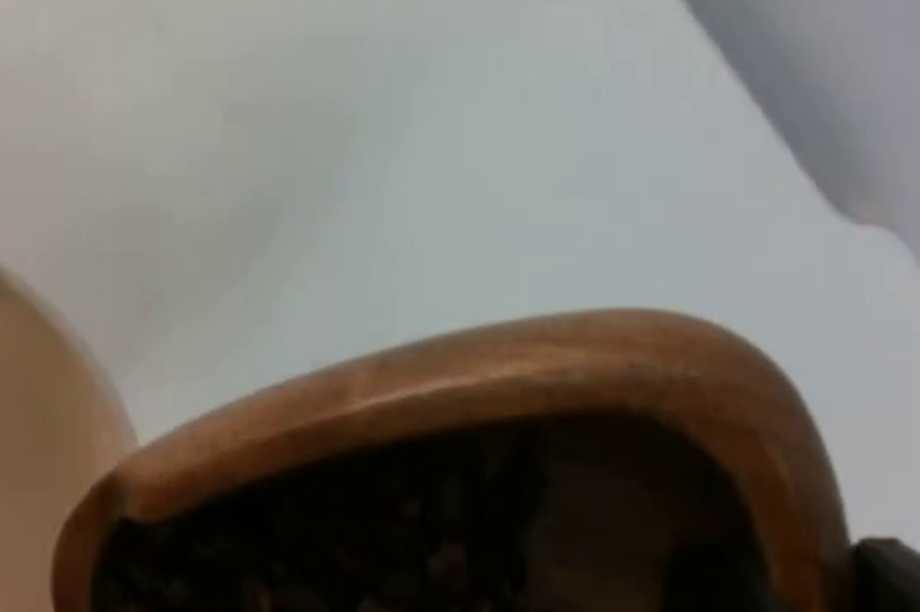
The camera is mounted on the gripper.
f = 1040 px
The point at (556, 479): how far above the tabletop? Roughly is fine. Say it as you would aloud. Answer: two hundred seventy-three millimetres
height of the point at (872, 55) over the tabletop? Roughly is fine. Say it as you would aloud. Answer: forty-seven millimetres
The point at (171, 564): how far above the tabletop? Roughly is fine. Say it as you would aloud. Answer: two hundred forty-two millimetres
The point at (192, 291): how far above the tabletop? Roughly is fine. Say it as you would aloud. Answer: zero millimetres
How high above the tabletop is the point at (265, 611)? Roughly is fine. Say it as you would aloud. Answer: two hundred forty-two millimetres
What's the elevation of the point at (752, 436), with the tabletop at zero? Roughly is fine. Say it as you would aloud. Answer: three hundred one millimetres
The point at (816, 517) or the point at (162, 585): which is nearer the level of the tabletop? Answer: the point at (162, 585)
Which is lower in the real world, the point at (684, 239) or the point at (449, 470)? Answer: the point at (684, 239)
